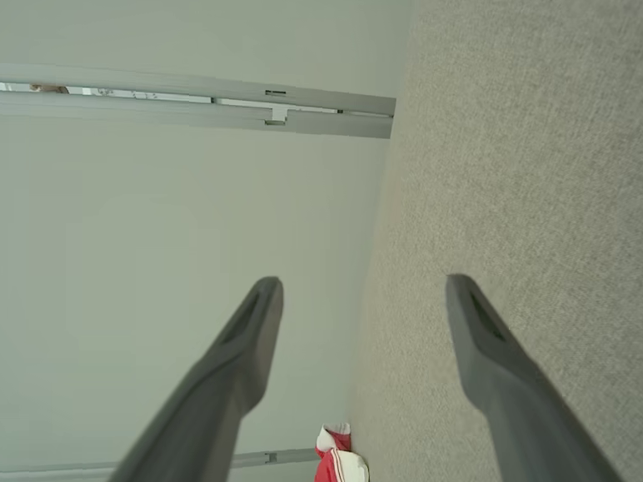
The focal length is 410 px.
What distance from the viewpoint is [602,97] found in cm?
14.8

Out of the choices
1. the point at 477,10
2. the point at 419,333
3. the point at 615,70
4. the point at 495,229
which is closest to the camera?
the point at 615,70

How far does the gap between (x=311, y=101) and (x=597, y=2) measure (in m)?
0.622

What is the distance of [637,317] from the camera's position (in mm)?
133

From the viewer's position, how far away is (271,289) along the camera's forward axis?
0.101 m

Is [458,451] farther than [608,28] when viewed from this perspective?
Yes

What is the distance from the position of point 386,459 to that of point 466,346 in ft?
1.206

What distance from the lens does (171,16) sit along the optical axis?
660 mm

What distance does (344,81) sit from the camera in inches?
28.78

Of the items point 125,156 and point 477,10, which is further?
point 125,156

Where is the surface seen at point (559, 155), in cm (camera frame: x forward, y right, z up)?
(17.0, 10.2, 3.7)

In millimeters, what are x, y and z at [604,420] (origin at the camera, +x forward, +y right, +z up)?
(146, 108, -69)

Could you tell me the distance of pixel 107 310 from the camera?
89.7 cm

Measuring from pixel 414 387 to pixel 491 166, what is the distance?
18.8cm

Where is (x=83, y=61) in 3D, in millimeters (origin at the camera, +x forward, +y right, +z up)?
(677, -379, 287)

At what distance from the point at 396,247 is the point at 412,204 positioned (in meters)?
0.053

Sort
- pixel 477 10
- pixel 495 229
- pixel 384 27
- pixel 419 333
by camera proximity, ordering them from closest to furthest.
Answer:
pixel 495 229 < pixel 477 10 < pixel 419 333 < pixel 384 27

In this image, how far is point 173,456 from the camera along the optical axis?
2.45 inches

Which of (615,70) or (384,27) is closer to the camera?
(615,70)

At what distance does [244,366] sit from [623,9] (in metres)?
0.173

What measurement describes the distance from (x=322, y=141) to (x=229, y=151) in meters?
0.172

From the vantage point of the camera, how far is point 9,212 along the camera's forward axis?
769 mm

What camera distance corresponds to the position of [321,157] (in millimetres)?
784
